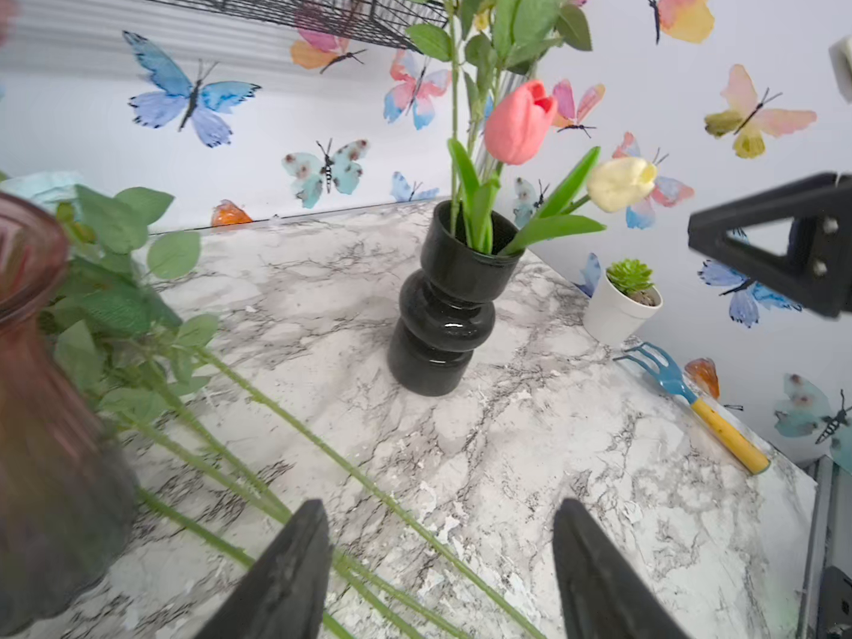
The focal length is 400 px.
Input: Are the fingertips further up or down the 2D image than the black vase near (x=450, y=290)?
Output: The fingertips are further down in the 2D image.
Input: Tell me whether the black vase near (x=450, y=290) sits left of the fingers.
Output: no
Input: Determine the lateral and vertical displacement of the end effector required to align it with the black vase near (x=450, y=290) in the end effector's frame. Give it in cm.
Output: The gripper should go 1.5 centimeters right and 7.9 centimeters down.
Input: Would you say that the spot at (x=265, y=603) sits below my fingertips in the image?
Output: Yes.
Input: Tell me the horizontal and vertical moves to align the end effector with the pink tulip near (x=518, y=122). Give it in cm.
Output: Just 4.6 centimeters right and 6.3 centimeters up.
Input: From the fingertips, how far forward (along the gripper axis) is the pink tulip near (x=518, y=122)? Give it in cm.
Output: I'd say 17.0 centimeters.
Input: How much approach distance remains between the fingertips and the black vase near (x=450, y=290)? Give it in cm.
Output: Roughly 26.0 centimeters ahead of the tips.
